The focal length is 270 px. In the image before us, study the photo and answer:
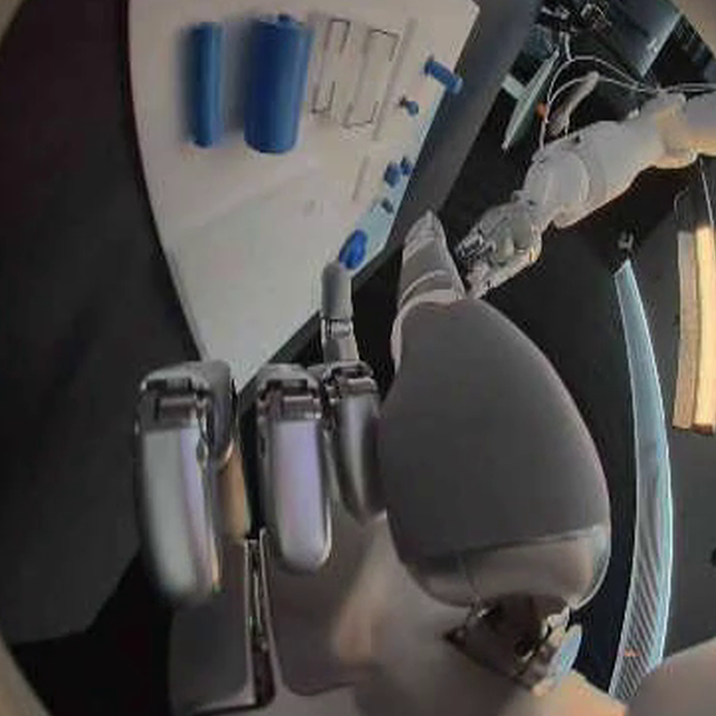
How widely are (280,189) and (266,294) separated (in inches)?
3.92

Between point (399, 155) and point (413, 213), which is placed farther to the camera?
point (413, 213)

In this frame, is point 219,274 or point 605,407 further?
point 605,407

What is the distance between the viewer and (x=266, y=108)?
0.114 m

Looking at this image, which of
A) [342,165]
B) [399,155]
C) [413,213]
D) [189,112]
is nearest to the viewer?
[189,112]

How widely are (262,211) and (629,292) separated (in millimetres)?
3214

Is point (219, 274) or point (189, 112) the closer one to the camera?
point (189, 112)

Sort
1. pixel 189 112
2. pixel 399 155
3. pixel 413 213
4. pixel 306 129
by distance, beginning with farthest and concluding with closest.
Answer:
1. pixel 413 213
2. pixel 399 155
3. pixel 306 129
4. pixel 189 112

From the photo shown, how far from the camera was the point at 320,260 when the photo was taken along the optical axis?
339 mm

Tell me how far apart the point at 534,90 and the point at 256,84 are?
175.9 centimetres

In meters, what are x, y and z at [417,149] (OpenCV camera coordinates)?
(0.087, -0.262, 0.360)

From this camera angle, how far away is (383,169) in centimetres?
31.6

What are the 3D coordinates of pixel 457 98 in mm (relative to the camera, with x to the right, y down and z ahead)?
(159, -357, 348)

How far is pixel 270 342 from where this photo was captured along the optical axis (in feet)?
1.165

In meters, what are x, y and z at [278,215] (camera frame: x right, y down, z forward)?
(-0.072, -0.099, 0.218)

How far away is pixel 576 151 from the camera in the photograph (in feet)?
0.941

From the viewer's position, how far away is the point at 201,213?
151mm

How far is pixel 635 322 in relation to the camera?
5.261 ft

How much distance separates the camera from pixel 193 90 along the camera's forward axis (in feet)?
0.297

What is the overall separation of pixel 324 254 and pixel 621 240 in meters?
3.201

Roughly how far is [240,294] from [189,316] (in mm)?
54

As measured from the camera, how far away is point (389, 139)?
27.5cm

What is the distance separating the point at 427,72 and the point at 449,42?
60 millimetres
